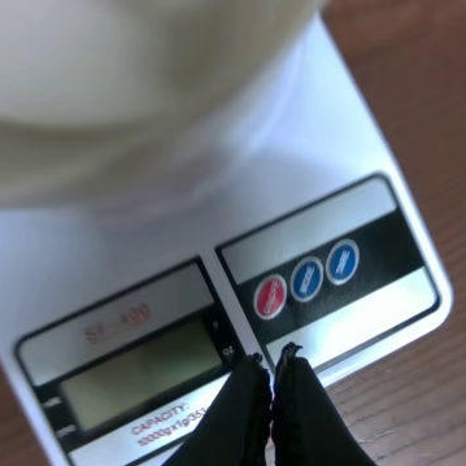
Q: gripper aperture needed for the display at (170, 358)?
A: Somewhere near 17 mm.
